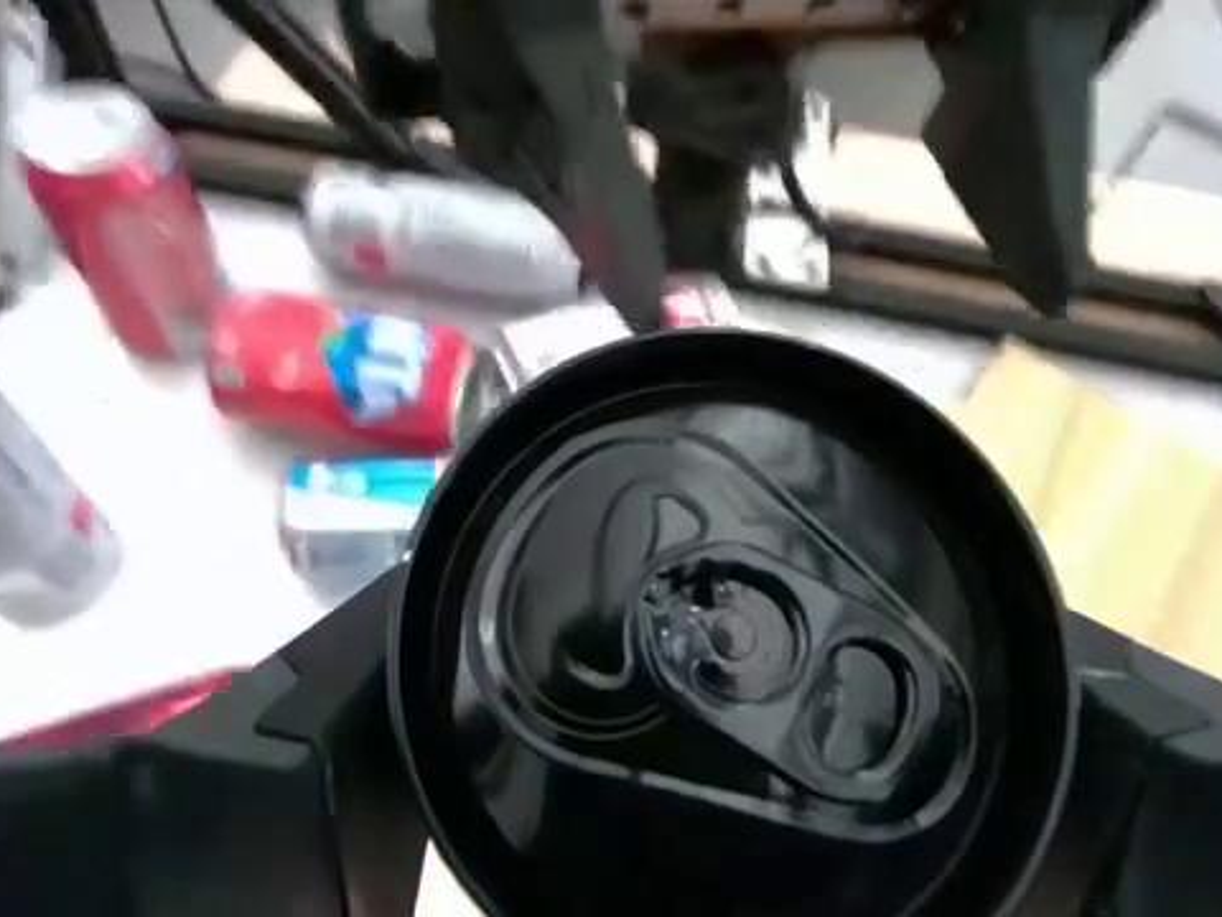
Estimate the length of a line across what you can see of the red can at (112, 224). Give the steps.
Actual span ≈ 6.5 cm
Opposite edges: (67, 252), (189, 178)
Span in pixels = sqrt((189 - 67)^2 + (252 - 178)^2) = 143 px
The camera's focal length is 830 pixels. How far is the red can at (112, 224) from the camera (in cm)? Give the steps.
Distance = focal length * actual span / span in pixels = 830 * 6.5 / 143 = 37.7 cm
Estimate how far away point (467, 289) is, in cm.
47.2
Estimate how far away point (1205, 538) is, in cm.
36.9
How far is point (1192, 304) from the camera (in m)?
0.499
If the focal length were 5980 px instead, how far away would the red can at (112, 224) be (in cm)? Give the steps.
Distance = focal length * actual span / span in pixels = 5980 * 6.5 / 143 = 271.8 cm
